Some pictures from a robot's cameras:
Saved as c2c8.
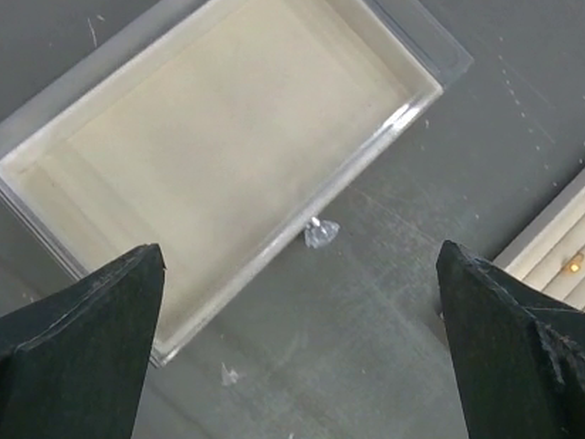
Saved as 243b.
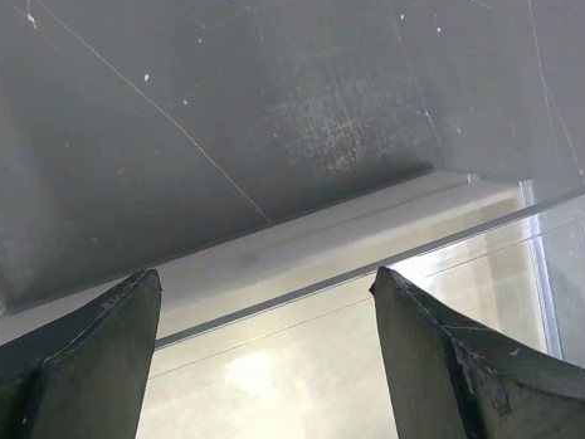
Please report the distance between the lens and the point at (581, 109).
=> roughly 11.1 in
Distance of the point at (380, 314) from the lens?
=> roughly 5.7 in
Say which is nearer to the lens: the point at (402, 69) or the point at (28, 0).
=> the point at (28, 0)
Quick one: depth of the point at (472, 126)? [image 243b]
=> roughly 10.6 in
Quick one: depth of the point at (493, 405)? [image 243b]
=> roughly 2.9 in
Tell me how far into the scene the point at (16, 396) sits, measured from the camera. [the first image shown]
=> roughly 3.0 in
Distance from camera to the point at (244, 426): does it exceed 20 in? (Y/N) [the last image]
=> N
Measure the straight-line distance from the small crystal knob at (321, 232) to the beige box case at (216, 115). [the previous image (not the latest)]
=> roughly 3.7 in
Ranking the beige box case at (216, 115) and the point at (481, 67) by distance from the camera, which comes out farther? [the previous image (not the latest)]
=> the point at (481, 67)
